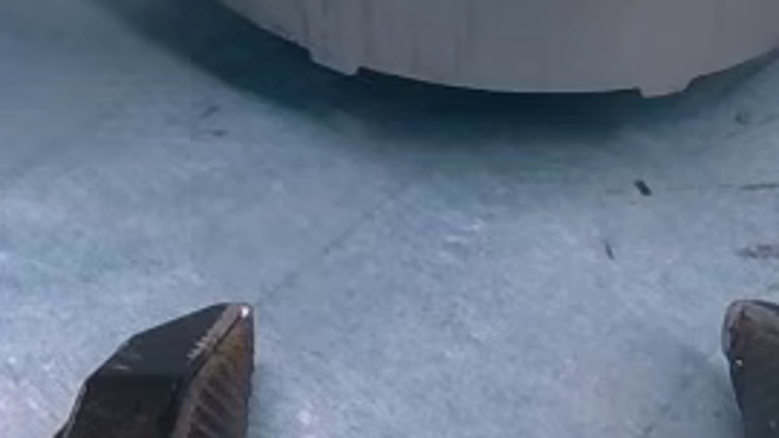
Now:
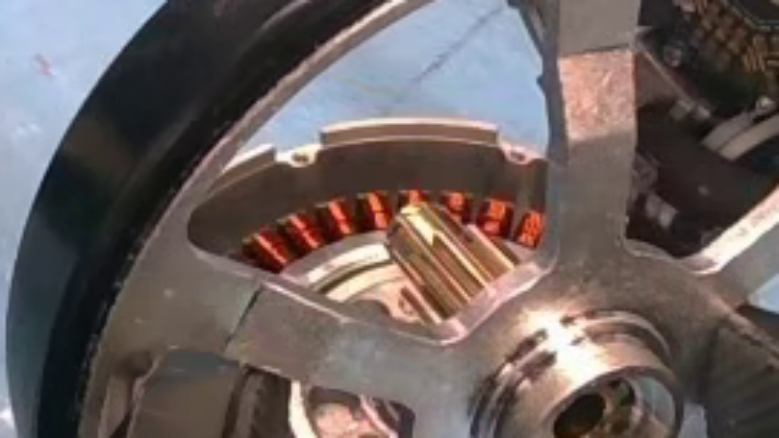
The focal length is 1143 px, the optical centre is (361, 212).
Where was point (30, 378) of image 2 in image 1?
on the gripper
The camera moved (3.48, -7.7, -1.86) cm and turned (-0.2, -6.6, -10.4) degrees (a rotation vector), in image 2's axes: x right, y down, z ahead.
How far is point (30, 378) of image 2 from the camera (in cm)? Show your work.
Match in image 1: it moves with the camera, so can't triangulate
Depth by eye ≈ 8.6 cm
